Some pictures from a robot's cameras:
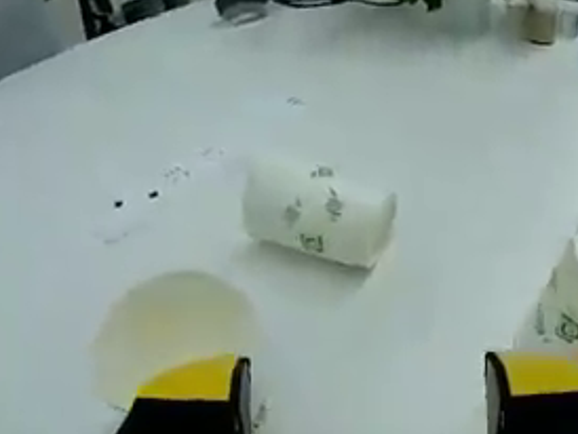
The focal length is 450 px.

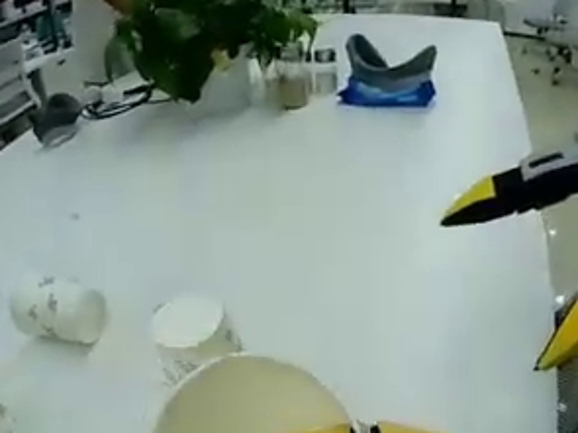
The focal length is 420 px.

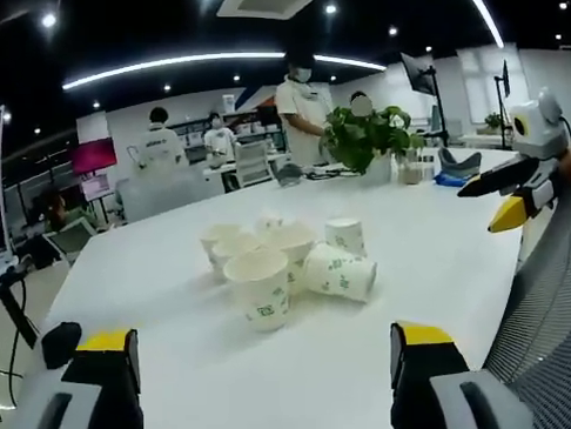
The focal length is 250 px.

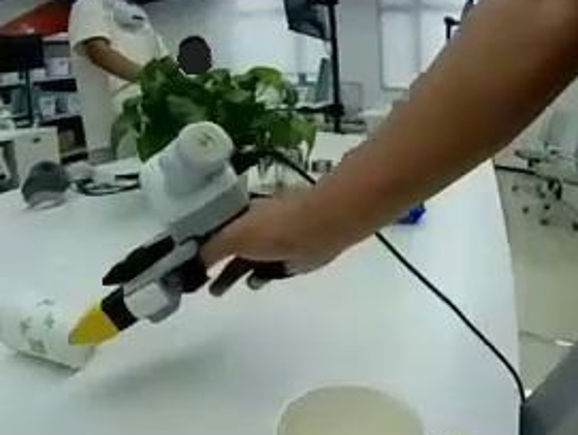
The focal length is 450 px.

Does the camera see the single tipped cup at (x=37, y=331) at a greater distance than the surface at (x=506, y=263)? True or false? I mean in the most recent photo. false
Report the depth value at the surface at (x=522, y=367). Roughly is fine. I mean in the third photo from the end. The depth is 273 mm.
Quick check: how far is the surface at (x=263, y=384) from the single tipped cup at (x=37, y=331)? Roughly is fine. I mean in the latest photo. I get 218 mm.
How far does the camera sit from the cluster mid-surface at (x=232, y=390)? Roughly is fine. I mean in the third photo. Depth: 197 mm.
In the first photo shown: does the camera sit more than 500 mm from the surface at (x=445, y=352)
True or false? false
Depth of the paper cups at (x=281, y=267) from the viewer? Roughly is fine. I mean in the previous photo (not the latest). 273 mm from the camera.
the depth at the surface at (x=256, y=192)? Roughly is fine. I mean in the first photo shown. Roughly 287 mm.
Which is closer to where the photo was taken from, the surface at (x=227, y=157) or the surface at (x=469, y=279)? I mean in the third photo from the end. The surface at (x=469, y=279) is the nearer one.
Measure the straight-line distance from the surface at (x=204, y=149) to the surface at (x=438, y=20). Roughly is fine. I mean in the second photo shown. approx 1405 mm
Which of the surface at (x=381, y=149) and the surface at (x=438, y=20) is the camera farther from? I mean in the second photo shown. The farther one is the surface at (x=438, y=20).
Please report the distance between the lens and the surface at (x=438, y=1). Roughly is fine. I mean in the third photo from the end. About 2982 mm.
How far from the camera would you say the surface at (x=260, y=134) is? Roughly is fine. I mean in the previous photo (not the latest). Maybe 5588 mm.
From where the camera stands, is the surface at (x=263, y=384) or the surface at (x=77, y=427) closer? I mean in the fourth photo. Closer: the surface at (x=77, y=427)
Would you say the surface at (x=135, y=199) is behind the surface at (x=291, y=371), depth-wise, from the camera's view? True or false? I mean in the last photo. true
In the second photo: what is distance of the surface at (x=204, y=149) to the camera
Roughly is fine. The camera is 677 mm from the surface at (x=204, y=149).
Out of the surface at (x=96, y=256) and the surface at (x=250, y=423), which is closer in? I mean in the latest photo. The surface at (x=250, y=423) is closer.
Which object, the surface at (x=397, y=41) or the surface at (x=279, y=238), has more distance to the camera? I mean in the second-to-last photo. The surface at (x=397, y=41), it's more distant.
